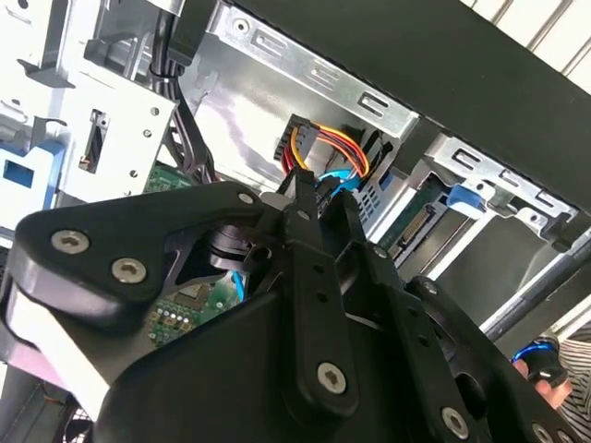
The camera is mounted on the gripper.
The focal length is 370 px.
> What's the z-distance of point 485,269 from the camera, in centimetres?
Depth: 24.4 cm.
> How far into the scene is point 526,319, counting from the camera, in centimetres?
The depth is 19.2 cm.
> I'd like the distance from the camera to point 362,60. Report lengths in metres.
I'd say 0.128 m.
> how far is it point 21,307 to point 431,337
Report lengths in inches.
~3.4 in
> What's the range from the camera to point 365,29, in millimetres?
The depth is 123 mm.
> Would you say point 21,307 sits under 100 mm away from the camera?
Yes
